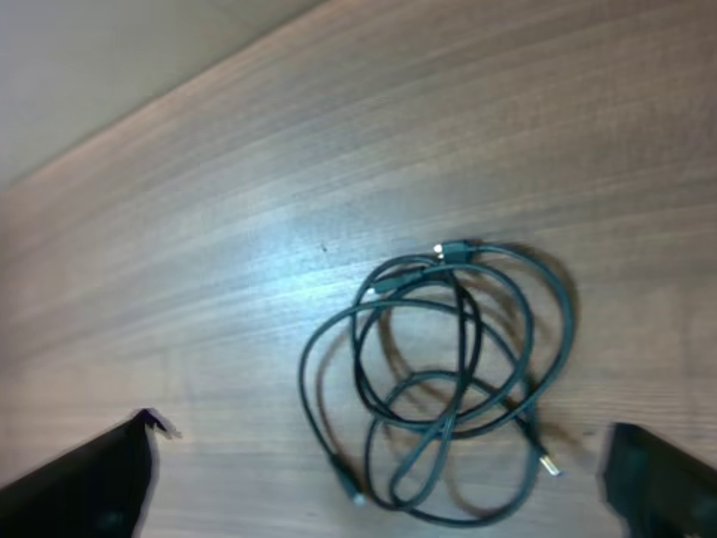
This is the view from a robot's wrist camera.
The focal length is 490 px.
shallower of the surface at (586, 247) and the surface at (253, 30):
the surface at (586, 247)
the surface at (205, 441) distance from viewpoint:
493 mm
distance from the surface at (427, 305) to the surface at (205, 441):
287 mm
estimated depth of the surface at (232, 444):
473 mm
measured depth of the surface at (535, 151):
320 mm
